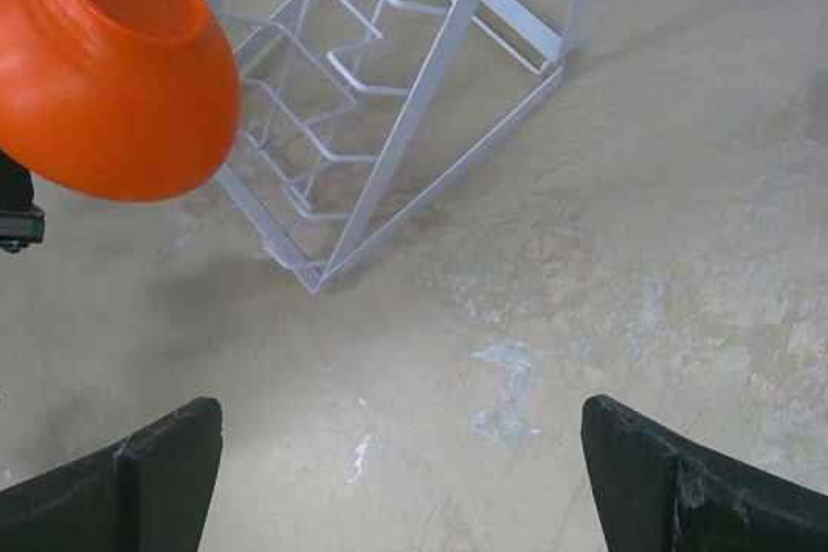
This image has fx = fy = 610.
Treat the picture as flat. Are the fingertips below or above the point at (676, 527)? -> The fingertips appear above the point at (676, 527) in the picture.
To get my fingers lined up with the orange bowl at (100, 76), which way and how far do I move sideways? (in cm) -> Just about 10.3 centimetres left.
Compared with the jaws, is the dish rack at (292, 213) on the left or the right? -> I'd say left.
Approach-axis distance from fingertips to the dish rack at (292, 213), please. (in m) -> 0.224 metres ahead.
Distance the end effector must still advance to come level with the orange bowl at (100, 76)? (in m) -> 0.119 metres.
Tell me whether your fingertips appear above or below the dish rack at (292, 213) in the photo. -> The fingertips appear below the dish rack at (292, 213) in the photo.
